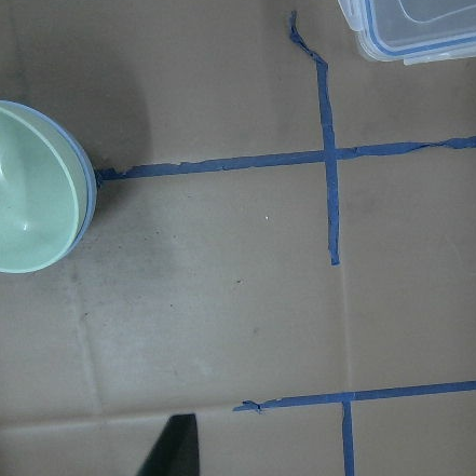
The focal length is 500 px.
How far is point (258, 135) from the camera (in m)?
0.435
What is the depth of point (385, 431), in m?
0.506
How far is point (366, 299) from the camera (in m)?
0.472
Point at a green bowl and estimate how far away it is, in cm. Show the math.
Position in the image: (24, 178)
Edges: (25, 110), (25, 271)
Apparent span = 271 - 110 = 161 px
True span ≈ 12.6 cm
Depth = focal length * true span / apparent span = 500 * 12.6 / 161 = 39.1 cm
